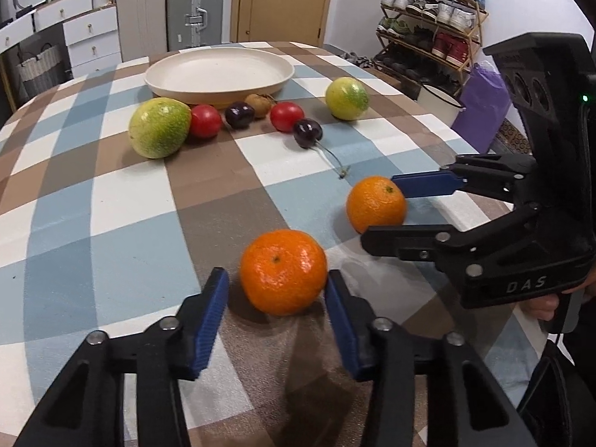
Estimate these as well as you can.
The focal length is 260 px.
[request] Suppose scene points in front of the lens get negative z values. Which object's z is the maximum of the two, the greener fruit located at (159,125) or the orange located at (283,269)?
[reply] the orange
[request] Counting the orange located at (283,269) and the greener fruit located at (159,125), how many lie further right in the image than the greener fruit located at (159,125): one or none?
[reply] one
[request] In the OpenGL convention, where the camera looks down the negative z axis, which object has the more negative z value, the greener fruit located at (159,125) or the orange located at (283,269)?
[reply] the greener fruit
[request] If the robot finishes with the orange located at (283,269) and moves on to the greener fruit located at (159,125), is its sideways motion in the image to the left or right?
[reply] left
